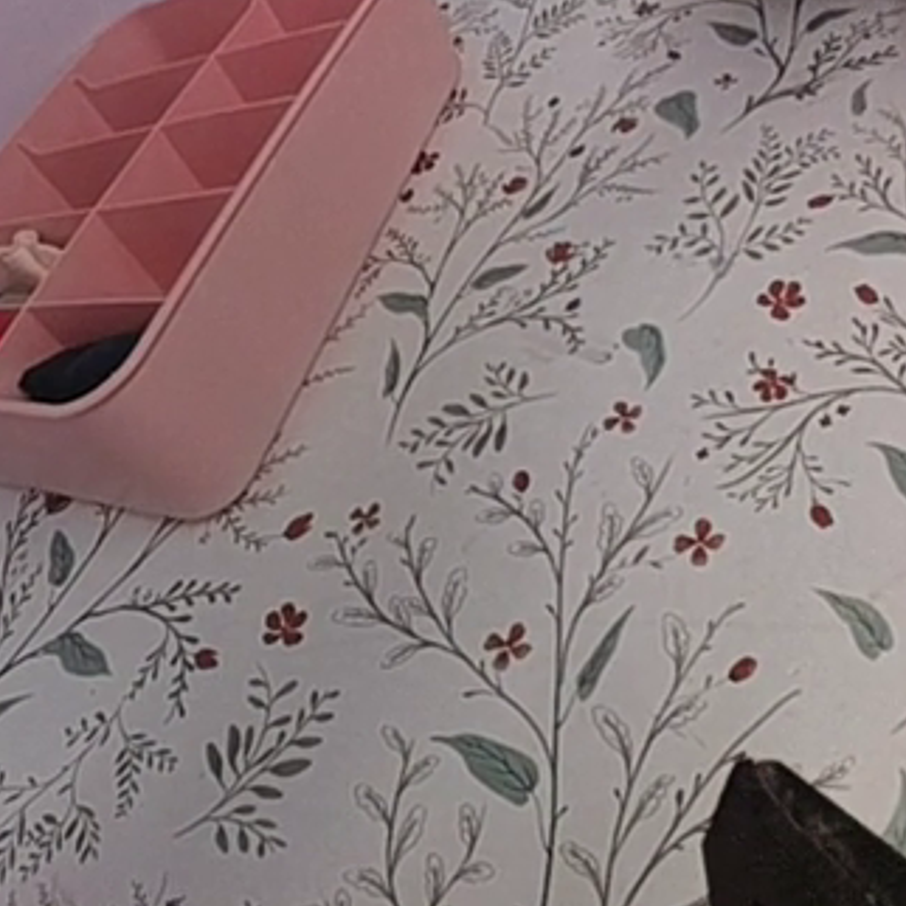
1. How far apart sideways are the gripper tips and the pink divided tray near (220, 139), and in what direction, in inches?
left by 1.8
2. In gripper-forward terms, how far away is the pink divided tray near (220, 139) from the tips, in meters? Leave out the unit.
0.384
